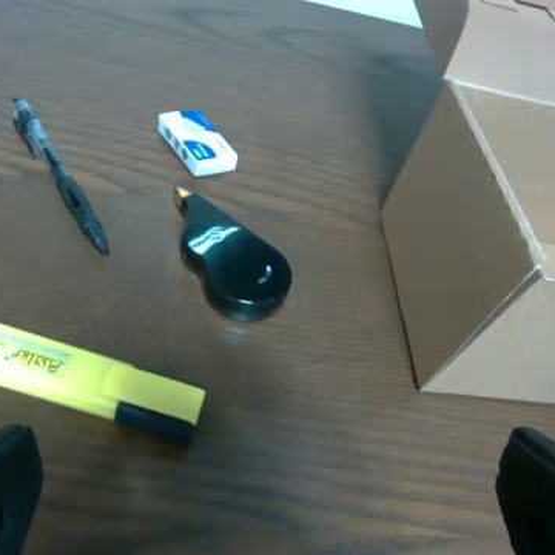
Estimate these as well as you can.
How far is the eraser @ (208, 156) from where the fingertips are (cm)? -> 24.7
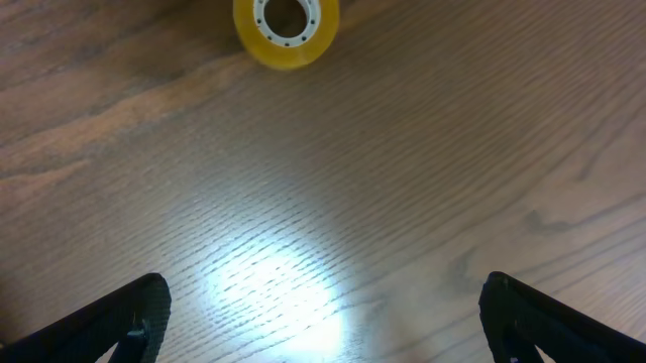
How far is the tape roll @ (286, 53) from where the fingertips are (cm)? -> 13.1
